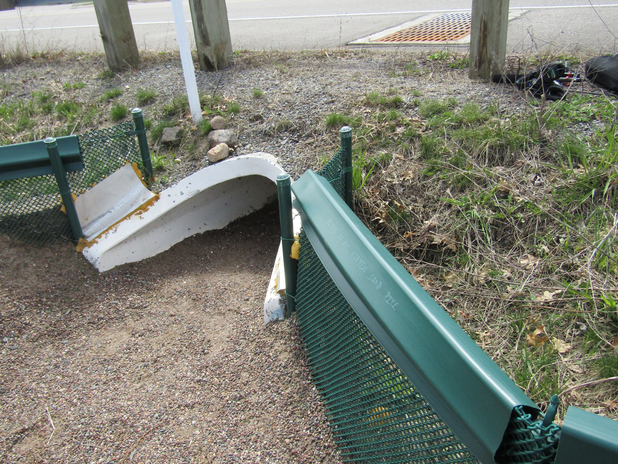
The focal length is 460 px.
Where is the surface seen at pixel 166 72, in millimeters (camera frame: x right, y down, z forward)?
(-1890, -2107, 6086)

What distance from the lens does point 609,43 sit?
216 inches

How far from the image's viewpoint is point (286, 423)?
238 cm

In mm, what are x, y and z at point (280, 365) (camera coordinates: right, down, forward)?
(-168, 786, 2701)

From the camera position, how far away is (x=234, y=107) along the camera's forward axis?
4.90 metres

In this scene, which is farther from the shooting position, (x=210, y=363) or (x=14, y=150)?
(x=14, y=150)

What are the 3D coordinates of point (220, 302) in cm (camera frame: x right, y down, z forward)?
(-69, 54, 354)

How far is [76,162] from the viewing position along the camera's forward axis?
13.0 feet

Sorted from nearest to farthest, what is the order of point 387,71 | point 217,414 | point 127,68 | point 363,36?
point 217,414 → point 387,71 → point 127,68 → point 363,36

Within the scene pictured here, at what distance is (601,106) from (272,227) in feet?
10.1

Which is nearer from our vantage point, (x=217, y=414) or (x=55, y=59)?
(x=217, y=414)

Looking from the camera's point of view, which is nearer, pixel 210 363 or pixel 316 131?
pixel 210 363

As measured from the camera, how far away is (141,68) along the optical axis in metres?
6.26

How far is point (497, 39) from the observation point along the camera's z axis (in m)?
4.34

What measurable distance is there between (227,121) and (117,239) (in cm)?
165

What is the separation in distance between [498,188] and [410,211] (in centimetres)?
66

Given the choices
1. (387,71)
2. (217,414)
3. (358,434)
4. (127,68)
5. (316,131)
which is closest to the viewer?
(358,434)

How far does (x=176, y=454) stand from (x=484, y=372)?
1754 millimetres

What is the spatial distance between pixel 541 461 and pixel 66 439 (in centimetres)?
241

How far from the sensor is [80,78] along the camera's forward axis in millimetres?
6316

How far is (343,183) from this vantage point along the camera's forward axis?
302 centimetres

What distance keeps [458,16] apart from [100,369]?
7.67 m

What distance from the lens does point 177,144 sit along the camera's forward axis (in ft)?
16.0
